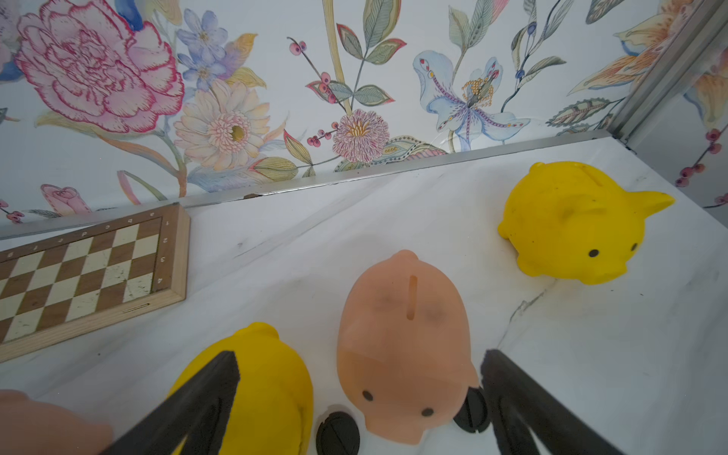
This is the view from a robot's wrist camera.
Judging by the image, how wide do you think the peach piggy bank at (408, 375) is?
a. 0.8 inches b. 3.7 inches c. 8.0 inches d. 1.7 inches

b.

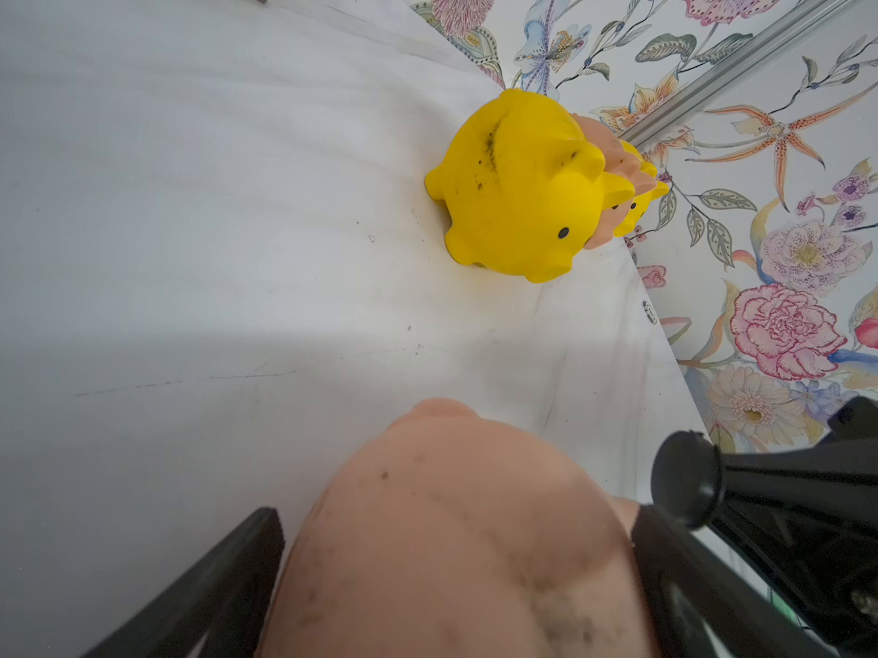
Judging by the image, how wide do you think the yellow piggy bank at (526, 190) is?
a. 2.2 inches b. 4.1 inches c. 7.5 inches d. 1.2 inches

b.

